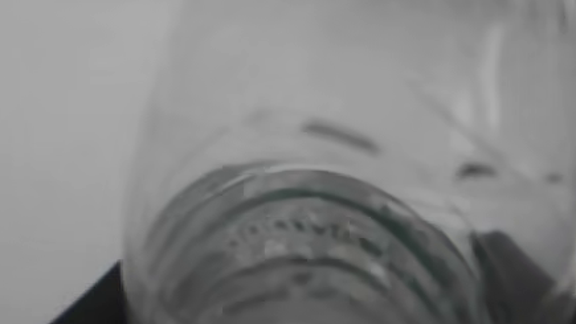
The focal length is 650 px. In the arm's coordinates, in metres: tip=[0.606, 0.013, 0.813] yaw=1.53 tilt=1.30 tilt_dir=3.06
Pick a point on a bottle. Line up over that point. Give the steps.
Bottle: pixel (372, 191)
Going straight down, the gripper lands: below the image
Error right in the image ≈ 0.030 m
Error up in the image ≈ 0.091 m
Image right, in the arm's axes = (cos(yaw), sin(yaw)) = (cos(1.53), sin(1.53)) = (0.041, 0.999)
Image up, in the arm's axes = (-sin(yaw), cos(yaw)) = (-0.999, 0.041)
Move = error right · image right + error up · image up = 0.030 · (0.041, 0.999) + 0.091 · (-0.999, 0.041) = (-0.090, 0.034) m
Goal = tip + move = (0.606, 0.013) + (-0.090, 0.034) = (0.516, 0.047) m
Distance to move = √((-0.090)² + 0.034²) = 0.096 m
Lined up to begin with (within 0.02 m)? 0.096 ≥ 0.02, so no
